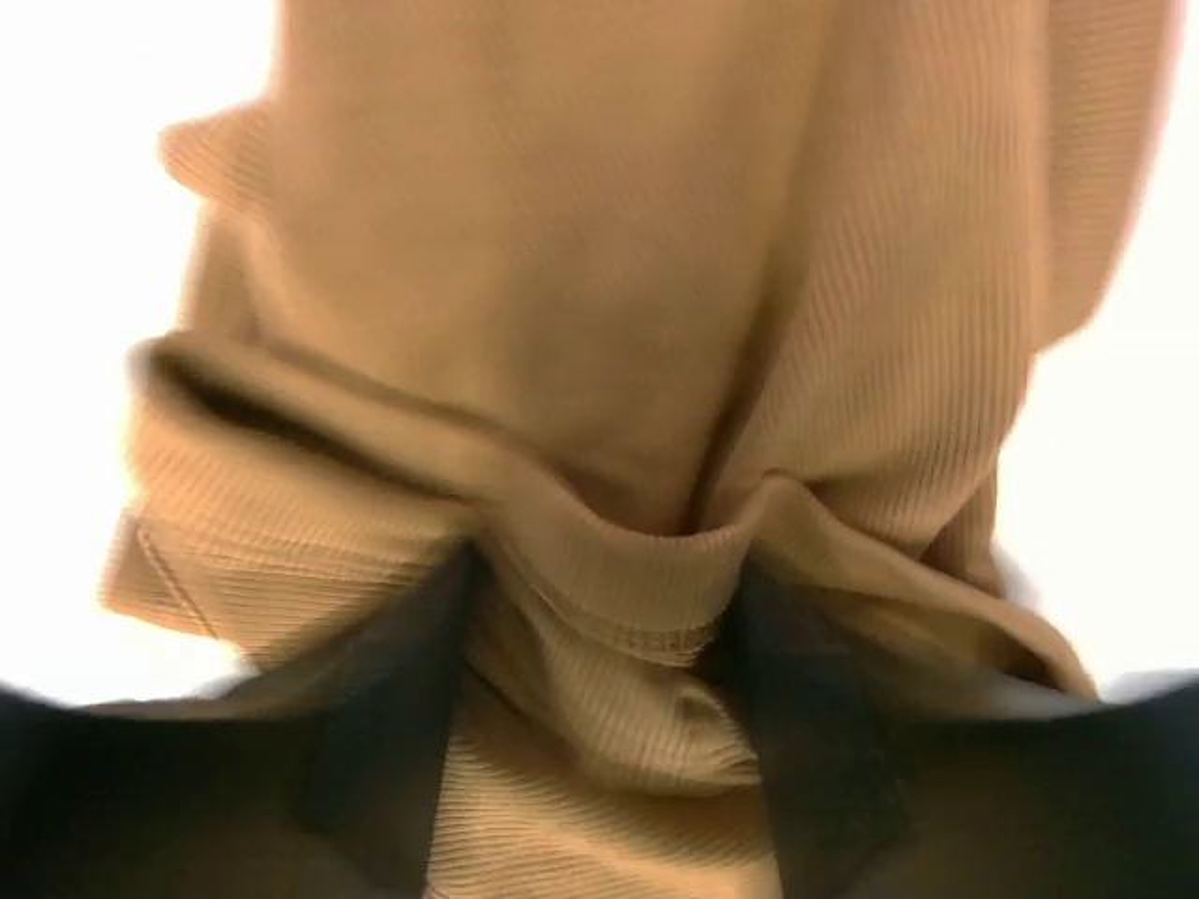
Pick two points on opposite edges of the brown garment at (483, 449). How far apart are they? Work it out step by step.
Physical size ≈ 14.5 cm
Edges: (132, 449), (997, 449)
Apparent size = 997 - 132 = 865 px
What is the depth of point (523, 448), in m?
0.120
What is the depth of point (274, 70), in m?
0.104
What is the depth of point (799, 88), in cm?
10.2
